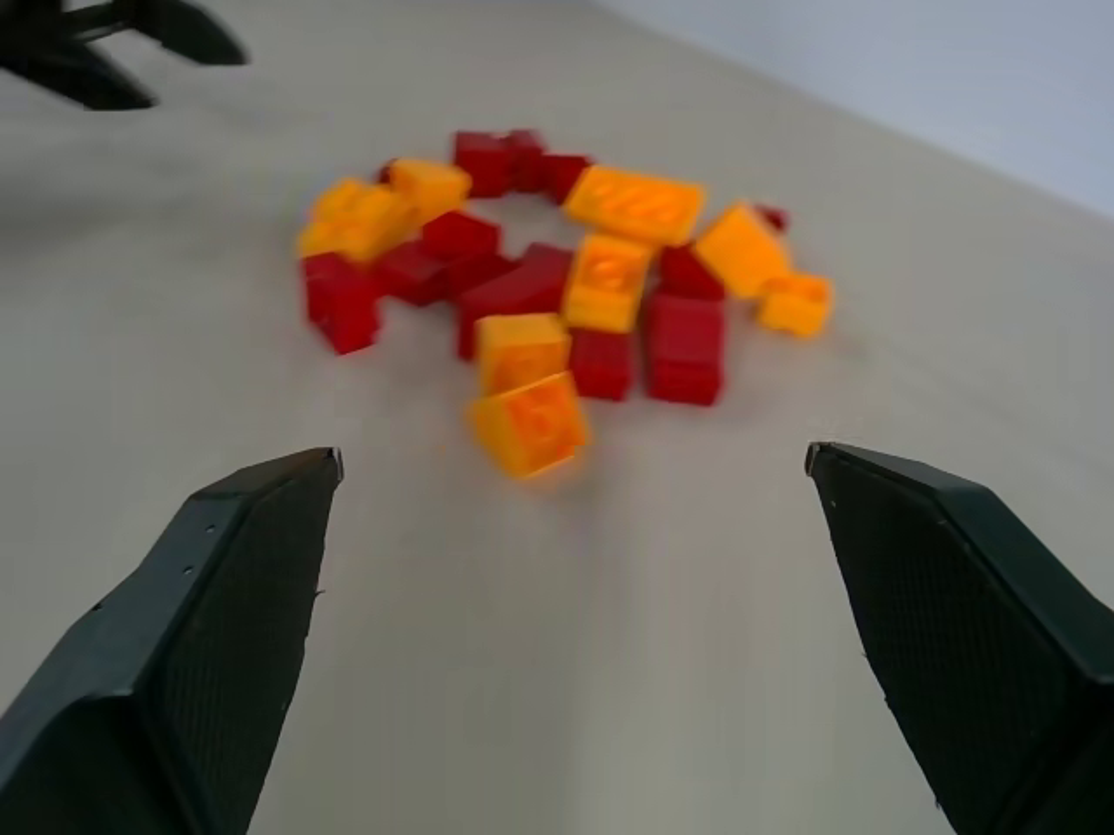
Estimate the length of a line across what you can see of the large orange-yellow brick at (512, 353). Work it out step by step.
True span ~ 3.5 cm
Edge pixels: (478, 356), (568, 349)
Apparent span = sqrt((568 - 478)**2 + (356 - 349)**2) = 90 px
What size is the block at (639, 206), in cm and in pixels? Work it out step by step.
True span ~ 6.4 cm
Edge pixels: (572, 193), (696, 218)
Apparent span = sqrt((696 - 572)**2 + (218 - 193)**2) = 126 px
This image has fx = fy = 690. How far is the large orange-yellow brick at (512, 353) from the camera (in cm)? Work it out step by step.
Distance from the camera = focal length * true span / apparent span = 690 * 3.5 / 90 = 26.8 cm
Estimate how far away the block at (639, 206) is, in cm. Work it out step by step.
Distance from the camera = focal length * true span / apparent span = 690 * 6.4 / 126 = 35.0 cm
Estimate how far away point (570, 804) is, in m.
0.173
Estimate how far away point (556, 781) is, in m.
0.176
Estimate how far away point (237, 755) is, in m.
0.067
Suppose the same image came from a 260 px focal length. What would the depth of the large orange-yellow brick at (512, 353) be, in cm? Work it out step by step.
Distance from the camera = focal length * true span / apparent span = 260 * 3.5 / 90 = 10.1 cm
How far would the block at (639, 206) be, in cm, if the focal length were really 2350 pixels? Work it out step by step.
Distance from the camera = focal length * true span / apparent span = 2350 * 6.4 / 126 = 119.4 cm
